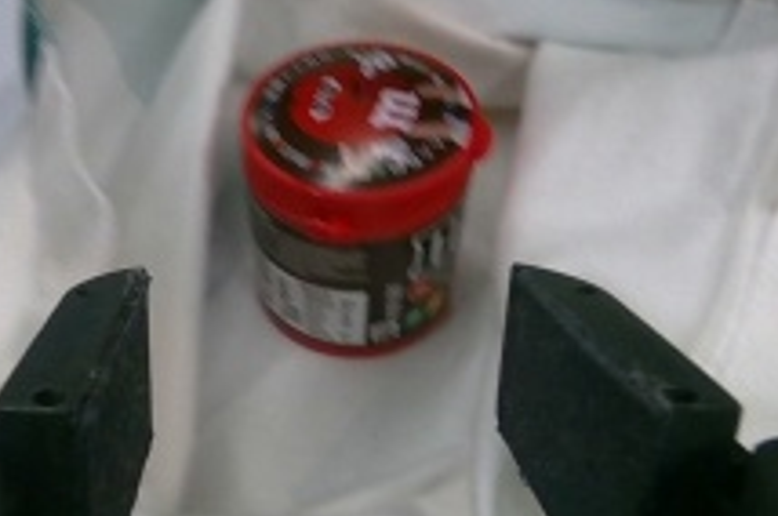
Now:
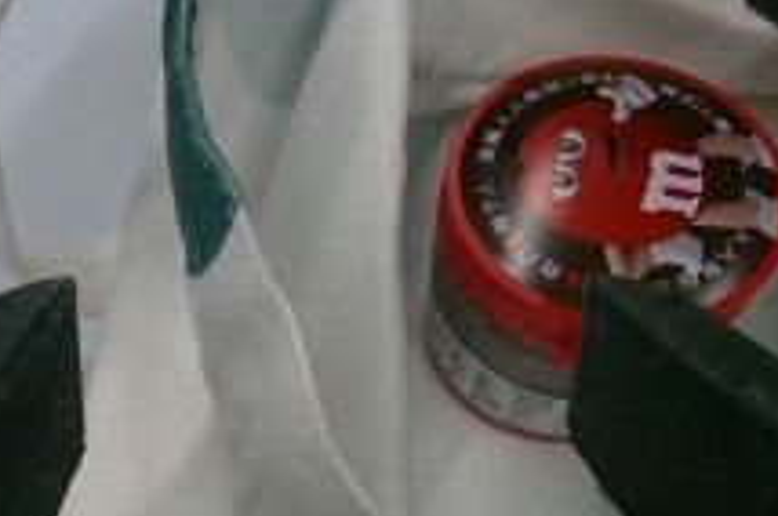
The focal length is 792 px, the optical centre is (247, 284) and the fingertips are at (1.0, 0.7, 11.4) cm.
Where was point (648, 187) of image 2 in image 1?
[376, 110]
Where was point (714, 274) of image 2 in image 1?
[418, 167]
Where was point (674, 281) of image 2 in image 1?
[388, 168]
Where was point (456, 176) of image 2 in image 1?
[248, 108]
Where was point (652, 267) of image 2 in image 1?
[373, 159]
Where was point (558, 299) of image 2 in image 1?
[305, 180]
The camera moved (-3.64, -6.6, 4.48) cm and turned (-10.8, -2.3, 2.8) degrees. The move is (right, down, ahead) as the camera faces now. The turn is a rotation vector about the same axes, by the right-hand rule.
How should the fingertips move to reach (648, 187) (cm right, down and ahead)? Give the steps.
Same point in image 1: (376, 110)
Lens distortion: small
Corrected for the turn = (376, 110) rotated by (10.8, 2.3, -2.8) degrees = (405, -65)
Disparity in y = -65 - 187 = -252 px
Pixels from centre = -65 - 284 = -349 px
Depth = (focal length * move down - pixels from centre * move ahead) / disparity = (792 * (-6.6) - (-349) * 4.48) / (-252) = (-5227.2 - (-1563.52)) / (-252) = -3663.68 / (-252) = 14.5 cm
Right of the camera = (x - centre x) * depth / focal length = (648 - 247) * 14.5 / 792 = 7.3 cm
Down from the camera = (y - centre y) * depth / focal length = (187 - 284) * 14.5 / 792 = -1.8 cm
From the fingertips = (right, down, depth) - fingertips = (7.3, -1.8, 14.5) - (1.0, 0.7, 11.4) = (6.3, -2.5, 3.1) cm
Between the fingers? no
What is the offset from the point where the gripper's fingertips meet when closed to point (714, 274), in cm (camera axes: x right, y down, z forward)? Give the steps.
Same point in image 1: (418, 167)
Lens distortion: small
Corrected for the turn = (418, 167) rotated by (10.8, 2.3, -2.8) degrees = (451, -4)
Disparity in y = -4 - 274 = -278 px
Pixels from centre = -4 - 284 = -288 px
Depth = (focal length * move down - pixels from centre * move ahead) / disparity = (792 * (-6.6) - (-288) * 4.48) / (-278) = (-5227.2 - (-1290.24)) / (-278) = -3936.96 / (-278) = 14.2 cm
Right of the camera = (x - centre x) * depth / focal length = (714 - 247) * 14.2 / 792 = 8.4 cm
Down from the camera = (y - centre y) * depth / focal length = (274 - 284) * 14.2 / 792 = -0.2 cm
From the fingertips = (right, down, depth) - fingertips = (8.4, -0.2, 14.2) - (1.0, 0.7, 11.4) = (7.4, -0.9, 2.8) cm
Between the fingers? no
